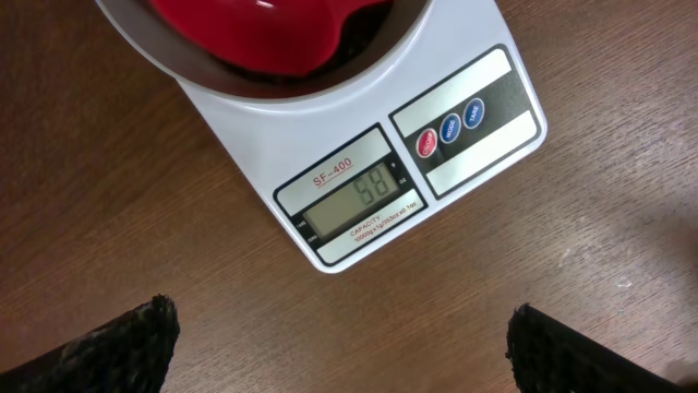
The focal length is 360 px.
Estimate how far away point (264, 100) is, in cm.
12.2
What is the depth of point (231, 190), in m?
0.21
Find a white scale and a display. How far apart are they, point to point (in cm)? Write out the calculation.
White scale: at (362, 153), depth: about 18.8 cm
Display: at (360, 197), depth: about 19.5 cm
Difference across the image: about 2.3 cm
Depth difference = 19.5 - 18.8 = 0.7 cm
Straight-line distance = sqrt(difference across the image^2 + depth difference^2) = sqrt(2.3^2 + 0.7^2) = 2.4 cm
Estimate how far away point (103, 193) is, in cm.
20.9
